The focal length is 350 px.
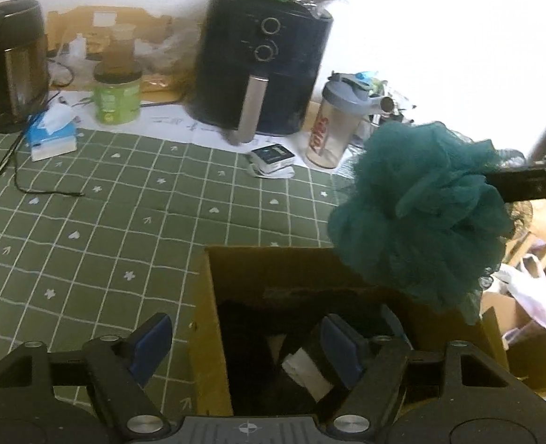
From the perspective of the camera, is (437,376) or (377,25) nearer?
(437,376)

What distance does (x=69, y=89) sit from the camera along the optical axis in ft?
2.162

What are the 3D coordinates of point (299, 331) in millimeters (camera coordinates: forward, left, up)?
(324, -27, -104)

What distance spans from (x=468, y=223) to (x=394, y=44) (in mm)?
871

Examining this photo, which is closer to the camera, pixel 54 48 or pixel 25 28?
pixel 25 28

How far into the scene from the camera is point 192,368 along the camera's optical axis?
12.36 inches

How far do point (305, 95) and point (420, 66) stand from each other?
483 mm

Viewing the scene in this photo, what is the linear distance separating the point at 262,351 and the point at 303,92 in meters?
0.508

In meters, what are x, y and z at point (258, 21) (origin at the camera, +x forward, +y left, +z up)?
(0.515, 0.019, 0.334)

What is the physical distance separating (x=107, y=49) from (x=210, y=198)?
0.324 m

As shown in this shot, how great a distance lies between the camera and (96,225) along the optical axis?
43.3 centimetres

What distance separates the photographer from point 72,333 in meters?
0.324

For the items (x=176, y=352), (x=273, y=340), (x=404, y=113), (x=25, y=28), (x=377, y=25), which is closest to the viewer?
(x=273, y=340)

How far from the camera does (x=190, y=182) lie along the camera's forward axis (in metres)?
0.542

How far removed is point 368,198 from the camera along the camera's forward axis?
0.658 feet

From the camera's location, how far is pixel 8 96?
0.471 m

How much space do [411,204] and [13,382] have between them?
0.190 meters

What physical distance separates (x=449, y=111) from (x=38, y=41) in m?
1.107

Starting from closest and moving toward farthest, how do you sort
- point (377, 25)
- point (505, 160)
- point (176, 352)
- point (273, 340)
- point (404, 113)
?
point (505, 160) < point (273, 340) < point (176, 352) < point (404, 113) < point (377, 25)

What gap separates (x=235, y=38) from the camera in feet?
1.771

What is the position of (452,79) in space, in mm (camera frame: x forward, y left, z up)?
(899, -552, 436)

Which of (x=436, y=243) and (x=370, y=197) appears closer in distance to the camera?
(x=436, y=243)

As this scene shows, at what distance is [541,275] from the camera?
71.7cm
